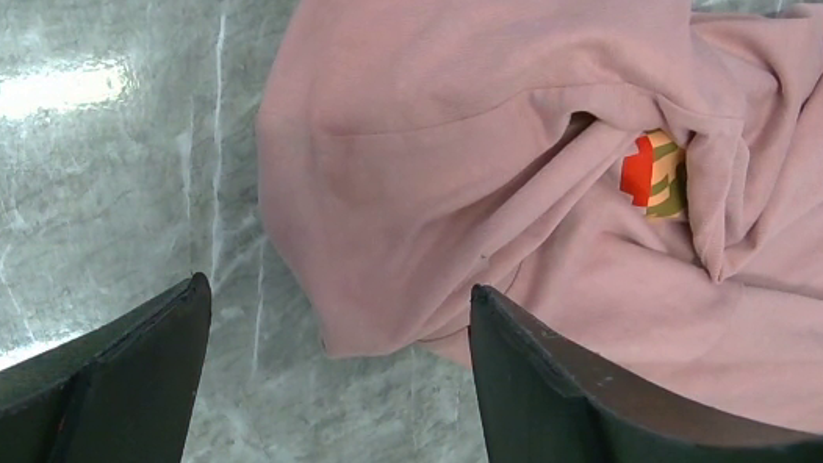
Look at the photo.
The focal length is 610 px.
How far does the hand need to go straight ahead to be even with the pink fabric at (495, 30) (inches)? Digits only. 5.8
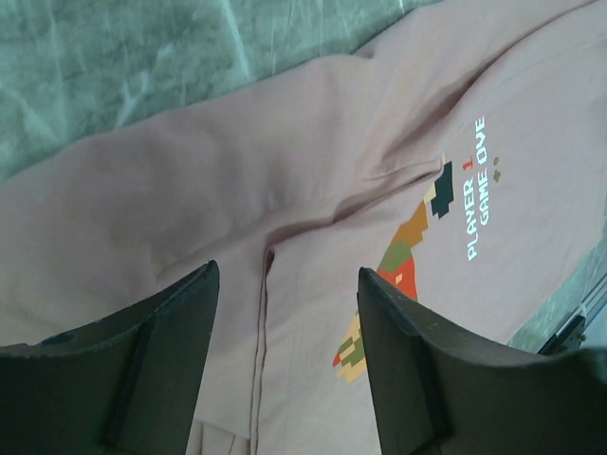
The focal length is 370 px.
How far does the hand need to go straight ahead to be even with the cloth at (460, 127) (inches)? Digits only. 5.3
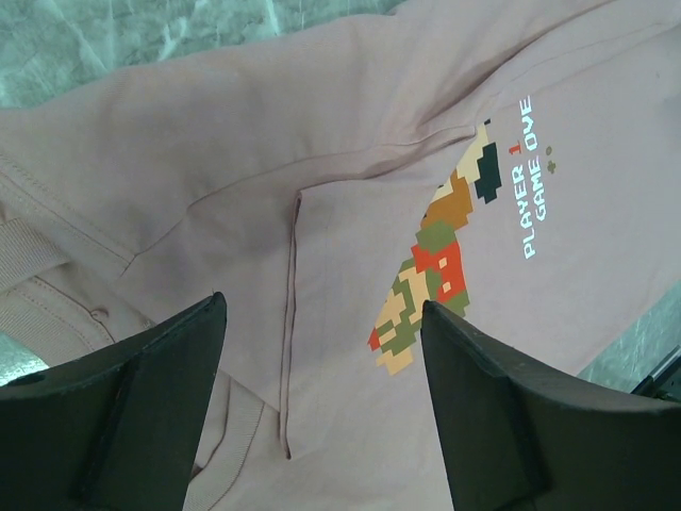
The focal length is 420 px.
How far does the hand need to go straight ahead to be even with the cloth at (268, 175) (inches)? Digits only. 3.5
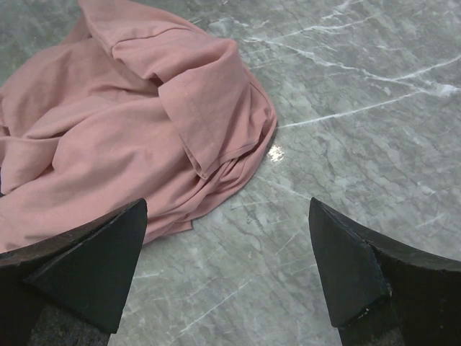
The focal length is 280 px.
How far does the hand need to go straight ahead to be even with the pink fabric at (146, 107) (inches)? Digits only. 4.8
